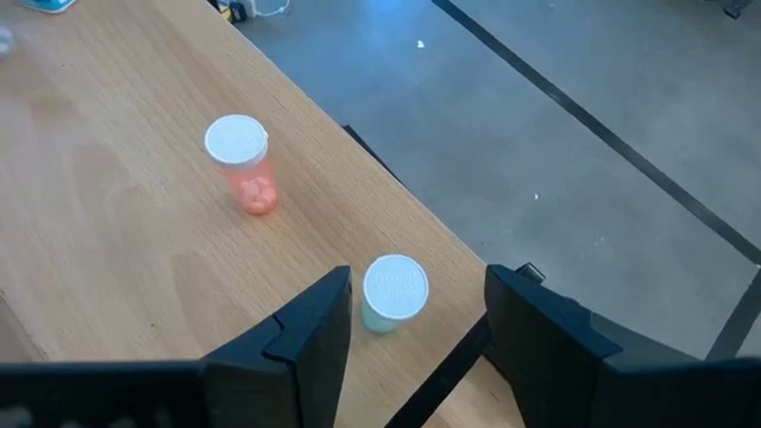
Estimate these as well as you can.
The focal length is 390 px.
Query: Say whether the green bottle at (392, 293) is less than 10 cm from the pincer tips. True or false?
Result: True
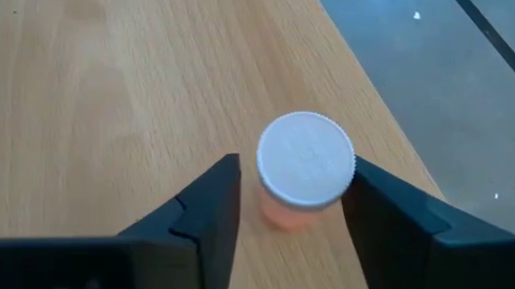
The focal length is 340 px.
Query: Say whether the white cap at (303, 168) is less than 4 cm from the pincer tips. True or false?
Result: True
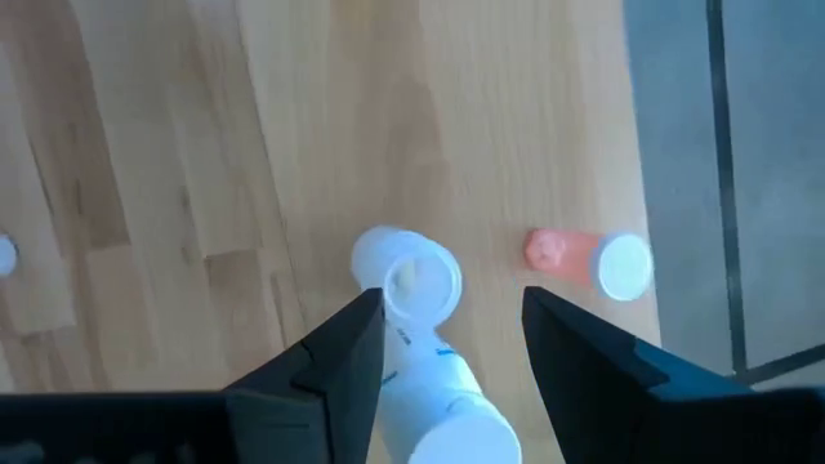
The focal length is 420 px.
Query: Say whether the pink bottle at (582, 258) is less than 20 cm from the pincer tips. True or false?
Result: True
